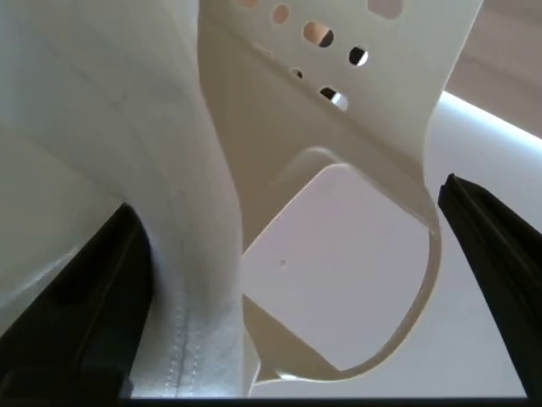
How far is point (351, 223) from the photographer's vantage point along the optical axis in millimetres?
721

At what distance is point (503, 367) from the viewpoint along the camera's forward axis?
0.595 metres

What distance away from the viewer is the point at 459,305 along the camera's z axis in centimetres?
63.3

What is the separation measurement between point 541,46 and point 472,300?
42.0 centimetres

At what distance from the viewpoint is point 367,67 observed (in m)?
0.266

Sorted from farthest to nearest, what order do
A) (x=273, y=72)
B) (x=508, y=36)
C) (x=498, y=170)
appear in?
(x=498, y=170)
(x=508, y=36)
(x=273, y=72)

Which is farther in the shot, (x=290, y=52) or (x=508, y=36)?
(x=508, y=36)

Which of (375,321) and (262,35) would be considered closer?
(262,35)

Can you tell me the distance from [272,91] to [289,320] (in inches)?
21.38

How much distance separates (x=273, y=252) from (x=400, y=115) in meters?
0.529

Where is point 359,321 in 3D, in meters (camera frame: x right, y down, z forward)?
(0.166, 0.221, 0.679)

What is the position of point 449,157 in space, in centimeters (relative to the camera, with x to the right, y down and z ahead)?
(34.1, -8.7, 68.5)

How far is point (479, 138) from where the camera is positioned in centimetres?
67.5

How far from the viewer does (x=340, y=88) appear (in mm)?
272

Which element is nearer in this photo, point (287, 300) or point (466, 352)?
point (466, 352)

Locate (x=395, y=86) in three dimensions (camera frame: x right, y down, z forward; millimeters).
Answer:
(90, -85, 262)

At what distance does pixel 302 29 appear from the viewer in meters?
0.274

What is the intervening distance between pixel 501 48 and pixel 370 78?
18.71 inches

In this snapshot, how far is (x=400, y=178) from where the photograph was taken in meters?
0.272

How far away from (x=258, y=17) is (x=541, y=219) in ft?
2.017

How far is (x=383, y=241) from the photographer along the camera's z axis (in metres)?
0.695

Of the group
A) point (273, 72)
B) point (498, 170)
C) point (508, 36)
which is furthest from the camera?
point (498, 170)

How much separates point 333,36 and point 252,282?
57.0cm
